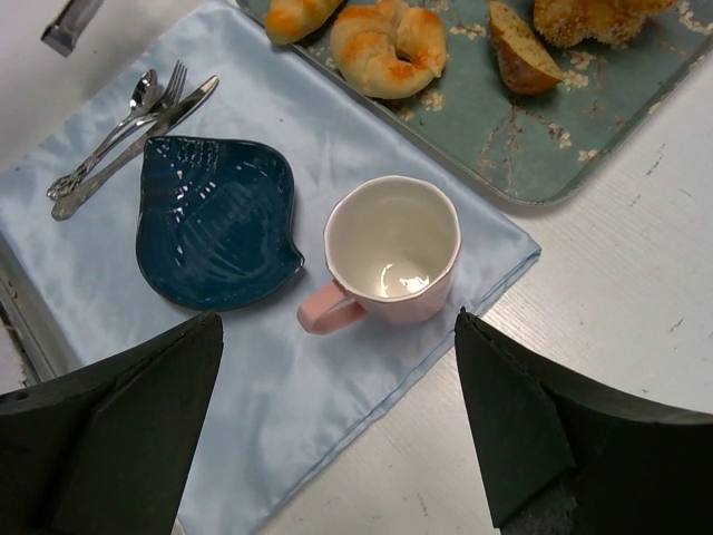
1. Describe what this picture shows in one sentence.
A gripper is above a white table where a mug, a dark blue shell-shaped dish and some cutlery sit on a light blue cloth, next to a tray of baked goods.
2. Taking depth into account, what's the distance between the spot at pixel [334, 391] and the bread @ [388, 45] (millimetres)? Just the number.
306
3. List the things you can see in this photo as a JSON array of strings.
["mug", "shell-shaped dish", "spoon", "fork", "knife", "cloth", "baking tray", "baked goods", "table", "gripper fingers"]
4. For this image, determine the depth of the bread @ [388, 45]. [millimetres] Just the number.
391
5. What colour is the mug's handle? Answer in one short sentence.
The mug's handle is pink.
